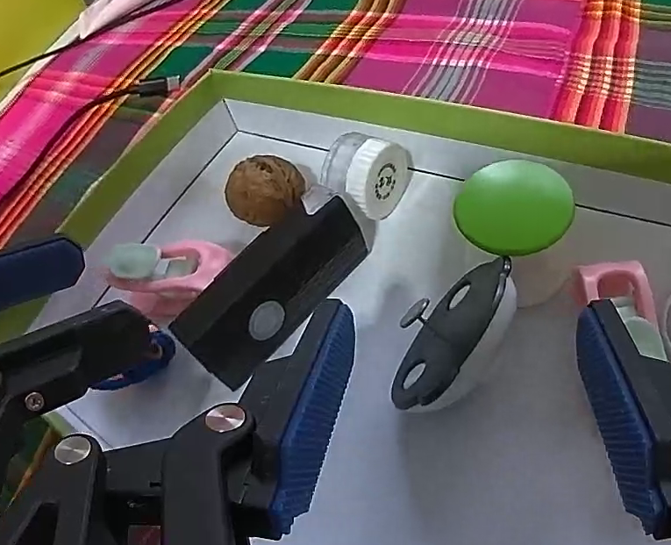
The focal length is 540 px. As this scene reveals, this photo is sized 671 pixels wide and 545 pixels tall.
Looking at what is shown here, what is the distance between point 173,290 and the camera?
171mm

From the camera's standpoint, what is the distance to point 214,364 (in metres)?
0.156

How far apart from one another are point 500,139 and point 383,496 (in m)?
0.113

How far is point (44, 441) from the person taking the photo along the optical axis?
0.586 feet

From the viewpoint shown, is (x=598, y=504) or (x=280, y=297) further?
(x=280, y=297)

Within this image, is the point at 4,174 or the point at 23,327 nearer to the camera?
the point at 23,327

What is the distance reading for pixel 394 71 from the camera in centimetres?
23.7

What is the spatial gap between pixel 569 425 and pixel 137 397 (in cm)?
13.7

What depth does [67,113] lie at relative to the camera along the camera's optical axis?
31.4 cm

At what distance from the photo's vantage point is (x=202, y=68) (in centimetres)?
29.2

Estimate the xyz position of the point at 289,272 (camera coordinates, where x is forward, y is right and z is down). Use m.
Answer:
(0.159, -0.014, 0.000)

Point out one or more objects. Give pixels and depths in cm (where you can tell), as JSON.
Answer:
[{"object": "clear jar", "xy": [367, 173]}, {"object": "black-and-white egg-shaped gadget", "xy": [453, 353], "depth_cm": 12.5}, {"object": "black box", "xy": [278, 294], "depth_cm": 16.0}, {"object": "green cap", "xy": [512, 204], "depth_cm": 13.8}]

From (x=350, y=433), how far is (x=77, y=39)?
0.402 meters

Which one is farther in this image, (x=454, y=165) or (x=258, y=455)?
(x=454, y=165)

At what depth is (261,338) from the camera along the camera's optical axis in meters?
0.162

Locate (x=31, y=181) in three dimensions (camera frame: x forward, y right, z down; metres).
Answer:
(0.281, -0.183, -0.043)

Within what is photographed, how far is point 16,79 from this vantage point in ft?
1.248

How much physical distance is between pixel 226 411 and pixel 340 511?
0.219 ft
